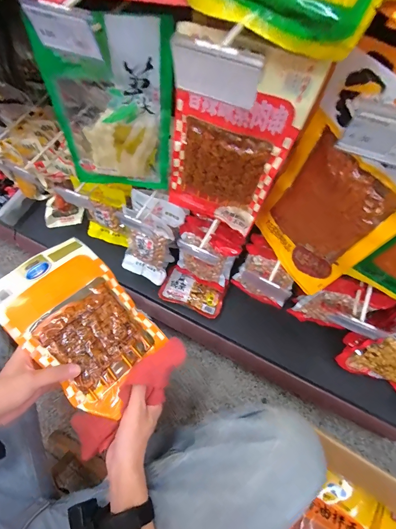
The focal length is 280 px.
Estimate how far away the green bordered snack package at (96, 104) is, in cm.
43.0
